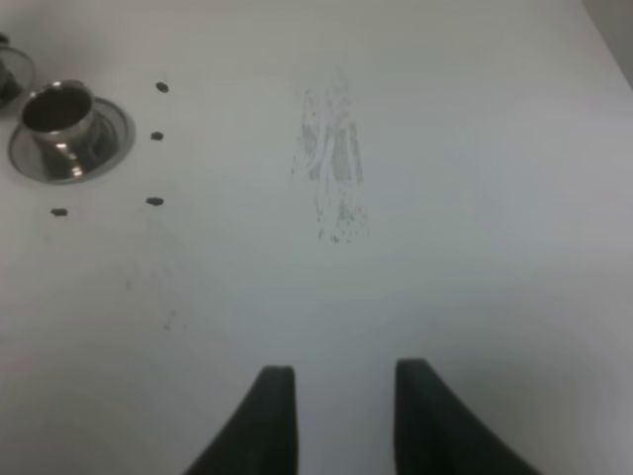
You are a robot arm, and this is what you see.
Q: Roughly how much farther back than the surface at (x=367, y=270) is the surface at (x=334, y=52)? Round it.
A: 14cm behind.
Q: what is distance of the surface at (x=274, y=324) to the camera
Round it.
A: It's 40cm away.
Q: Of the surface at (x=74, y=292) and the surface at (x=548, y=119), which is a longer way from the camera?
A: The surface at (x=548, y=119) is deeper.
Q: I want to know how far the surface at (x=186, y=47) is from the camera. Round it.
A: I'd say 56cm.
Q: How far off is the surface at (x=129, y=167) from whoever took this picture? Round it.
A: The depth is 47cm.
